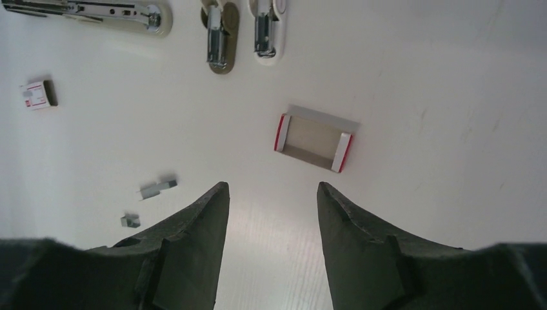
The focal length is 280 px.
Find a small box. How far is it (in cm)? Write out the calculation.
Pixel: (37, 92)
Opposite edges: (35, 83), (41, 108)
Apparent size = sqrt((41 - 35)**2 + (108 - 83)**2) = 26 px
True size ~ 3.7 cm
Depth = focal length * true size / apparent size = 280 * 3.7 / 26 = 39.8 cm
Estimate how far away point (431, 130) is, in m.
0.219
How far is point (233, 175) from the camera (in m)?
0.309
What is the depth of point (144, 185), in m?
0.374
